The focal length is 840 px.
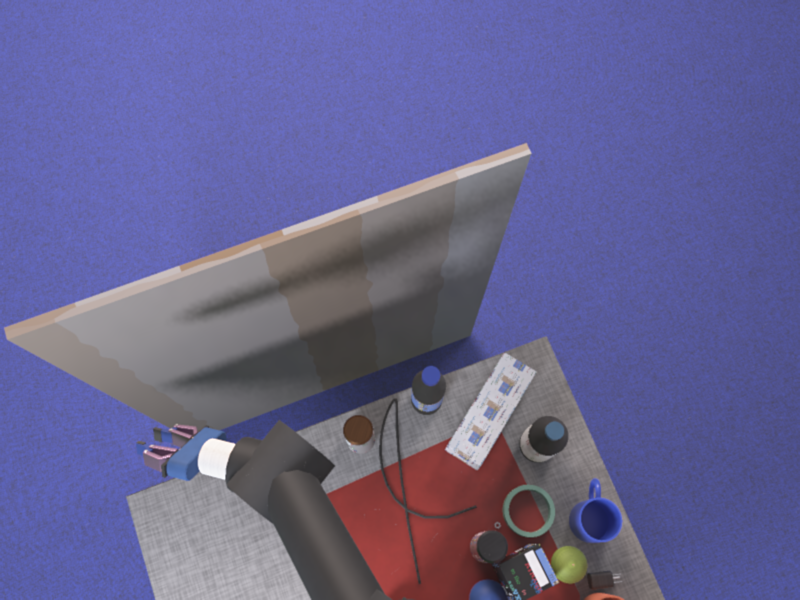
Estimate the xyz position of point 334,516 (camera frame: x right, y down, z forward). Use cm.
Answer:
(-8.9, 29.3, 113.6)

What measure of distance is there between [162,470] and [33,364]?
1.443 m

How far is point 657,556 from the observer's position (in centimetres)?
233.2

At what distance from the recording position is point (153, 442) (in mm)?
2420

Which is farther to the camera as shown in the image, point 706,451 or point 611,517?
point 706,451

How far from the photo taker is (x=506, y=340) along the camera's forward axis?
2510mm

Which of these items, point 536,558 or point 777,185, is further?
point 777,185

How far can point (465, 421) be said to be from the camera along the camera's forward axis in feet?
4.999

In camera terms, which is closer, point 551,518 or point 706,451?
point 551,518

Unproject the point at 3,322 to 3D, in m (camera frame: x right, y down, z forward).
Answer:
(-1.192, 0.068, 2.522)

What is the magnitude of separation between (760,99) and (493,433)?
5.993ft

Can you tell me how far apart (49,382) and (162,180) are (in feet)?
2.319

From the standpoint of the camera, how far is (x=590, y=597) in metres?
1.473

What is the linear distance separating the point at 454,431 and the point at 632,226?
1.296m

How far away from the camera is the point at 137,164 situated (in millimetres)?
2674

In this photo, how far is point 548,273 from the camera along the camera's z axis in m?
2.571

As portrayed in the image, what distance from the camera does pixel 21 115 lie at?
2723mm
